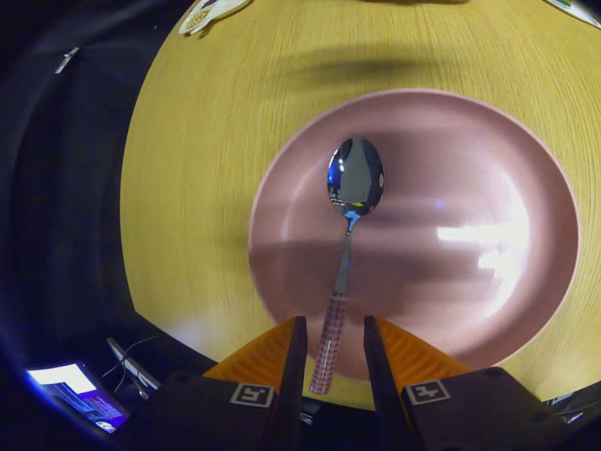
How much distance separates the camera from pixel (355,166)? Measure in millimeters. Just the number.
147
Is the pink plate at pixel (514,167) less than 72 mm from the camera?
No.
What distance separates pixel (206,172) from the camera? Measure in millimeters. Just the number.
244
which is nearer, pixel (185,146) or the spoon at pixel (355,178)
spoon at pixel (355,178)
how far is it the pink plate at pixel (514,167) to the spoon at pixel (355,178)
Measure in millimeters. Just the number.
102
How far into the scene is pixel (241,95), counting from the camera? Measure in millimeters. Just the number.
218
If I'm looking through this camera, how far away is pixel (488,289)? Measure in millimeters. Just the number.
119
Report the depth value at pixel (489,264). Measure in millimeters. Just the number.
119
